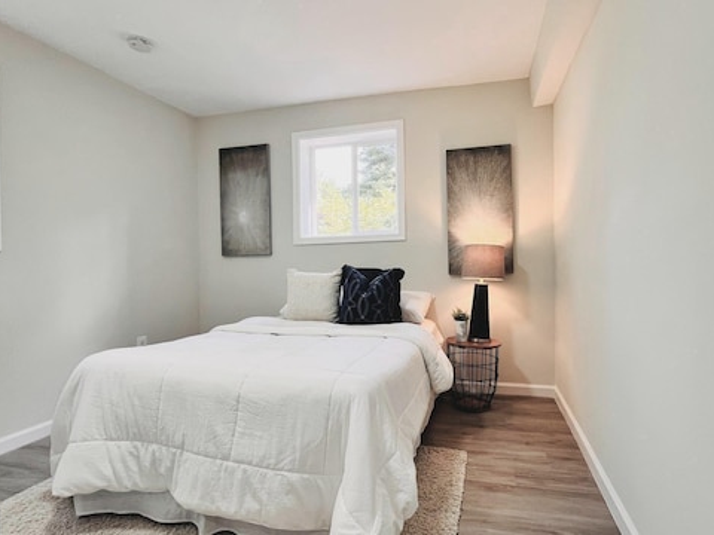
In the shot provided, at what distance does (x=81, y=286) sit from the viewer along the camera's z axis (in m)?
3.02

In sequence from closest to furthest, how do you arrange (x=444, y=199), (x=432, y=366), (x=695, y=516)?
1. (x=695, y=516)
2. (x=432, y=366)
3. (x=444, y=199)

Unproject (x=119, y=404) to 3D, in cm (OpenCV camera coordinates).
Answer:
(-97, 57, 171)

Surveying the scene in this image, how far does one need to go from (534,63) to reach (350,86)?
1.48 metres

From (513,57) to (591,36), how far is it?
944mm

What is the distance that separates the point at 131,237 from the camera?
3.44m

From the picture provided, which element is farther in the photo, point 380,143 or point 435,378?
point 380,143

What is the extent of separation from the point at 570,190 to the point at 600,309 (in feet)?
3.19

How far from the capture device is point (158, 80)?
3.34 meters

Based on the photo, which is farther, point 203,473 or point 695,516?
point 203,473

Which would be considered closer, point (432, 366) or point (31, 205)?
point (432, 366)

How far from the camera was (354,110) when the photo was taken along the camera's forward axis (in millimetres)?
3598

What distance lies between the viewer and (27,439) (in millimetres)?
2624

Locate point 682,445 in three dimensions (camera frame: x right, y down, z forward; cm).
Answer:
(92, 50, 104)

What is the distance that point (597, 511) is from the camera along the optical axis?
63.4 inches

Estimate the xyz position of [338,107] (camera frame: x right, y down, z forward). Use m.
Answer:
(-0.16, -1.48, 3.65)

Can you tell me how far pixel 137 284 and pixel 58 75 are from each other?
161 centimetres

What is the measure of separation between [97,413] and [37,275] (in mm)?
1508

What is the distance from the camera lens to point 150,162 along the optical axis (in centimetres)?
361

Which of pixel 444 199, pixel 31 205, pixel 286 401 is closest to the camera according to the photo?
pixel 286 401

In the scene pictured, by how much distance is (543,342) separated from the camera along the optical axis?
10.1 feet

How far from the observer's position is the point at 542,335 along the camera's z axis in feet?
10.2

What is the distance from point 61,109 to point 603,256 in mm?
3550
